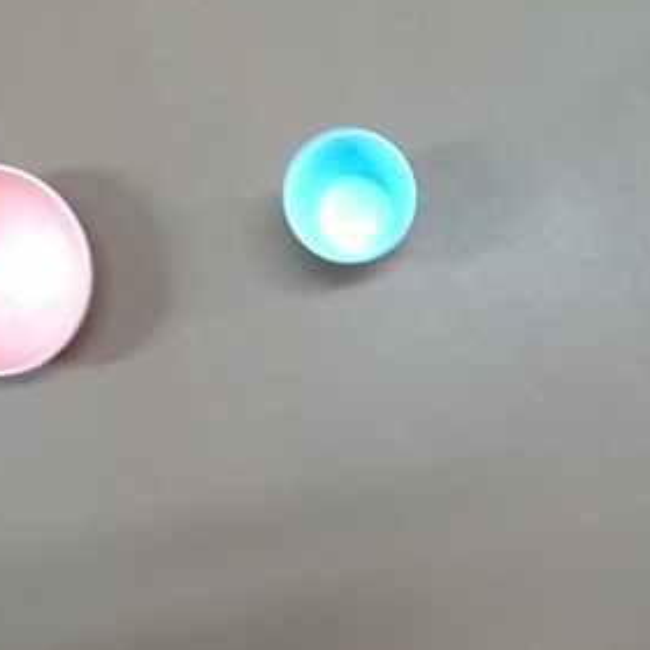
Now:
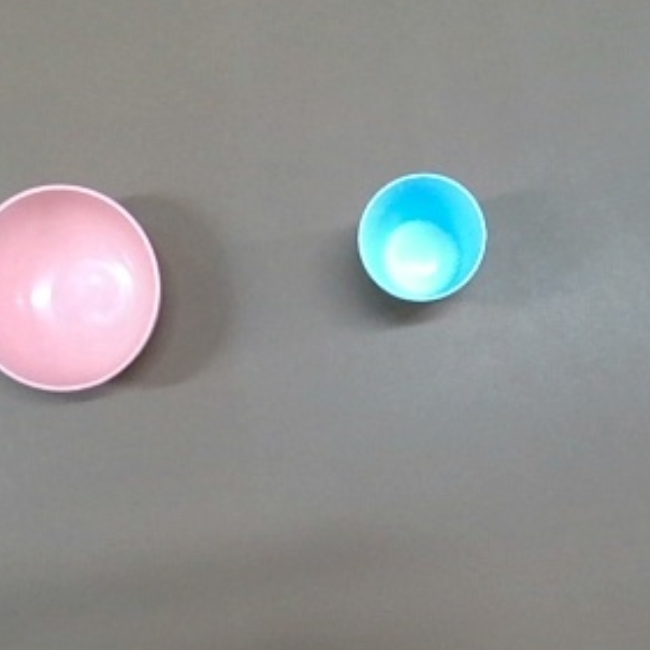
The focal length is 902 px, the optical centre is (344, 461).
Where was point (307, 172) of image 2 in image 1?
[235, 135]
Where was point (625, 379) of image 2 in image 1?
[571, 328]
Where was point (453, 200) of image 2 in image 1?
[382, 156]
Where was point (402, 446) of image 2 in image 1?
[350, 410]
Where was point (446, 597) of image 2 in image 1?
[404, 559]
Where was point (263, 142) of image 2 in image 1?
[187, 106]
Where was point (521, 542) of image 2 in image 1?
[475, 499]
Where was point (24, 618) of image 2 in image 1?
out of view
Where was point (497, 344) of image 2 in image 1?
[440, 301]
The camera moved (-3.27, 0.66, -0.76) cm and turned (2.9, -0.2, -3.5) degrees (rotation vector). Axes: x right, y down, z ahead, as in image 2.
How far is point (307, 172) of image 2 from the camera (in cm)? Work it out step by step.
Match in image 1: (235, 135)
Lens distortion: small
Corrected for the turn = (235, 135) rotated by (-2.9, 0.2, 3.5) degrees = (258, 180)
Disparity in x = 258 - 307 = -49 px
Pixels from centre = 258 - 344 = -86 px
Depth = (focal length * move right - pixels from centre * move ahead) / disparity = (902 * (-3.27) - (-86) * (-0.76)) / (-49) = (-2949.54 - 65.36) / (-49) = -3014.9 / (-49) = 61.5 cm
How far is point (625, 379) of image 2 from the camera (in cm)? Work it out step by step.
Match in image 1: (571, 328)
Lens distortion: small
Corrected for the turn = (571, 328) rotated by (-2.9, 0.2, 3.5) degrees = (579, 388)
Disparity in x = 579 - 625 = -46 px
Pixels from centre = 579 - 344 = 235 px
Depth = (focal length * move right - pixels from centre * move ahead) / disparity = (902 * (-3.27) - 235 * (-0.76)) / (-46) = (-2949.54 - (-178.6)) / (-46) = -2770.94 / (-46) = 60.2 cm
